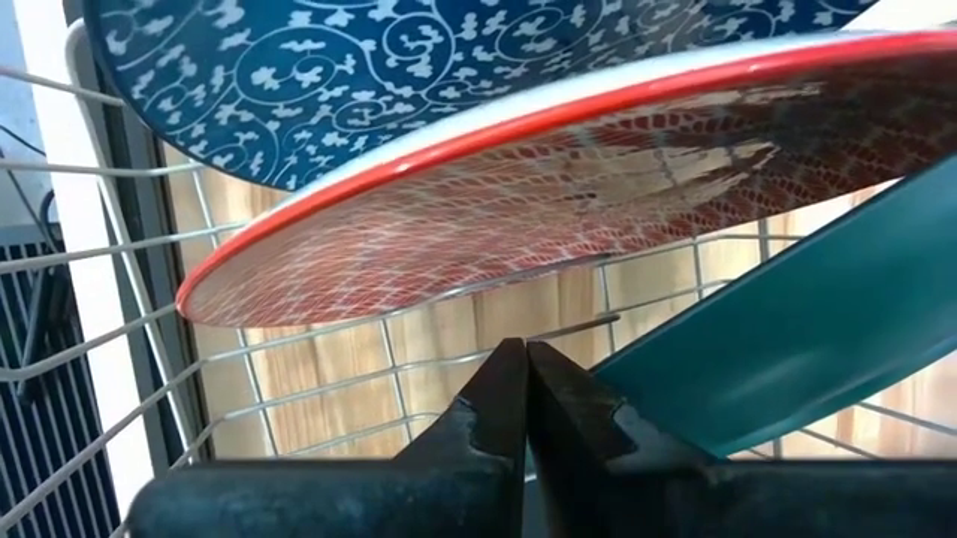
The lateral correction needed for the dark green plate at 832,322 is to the right.
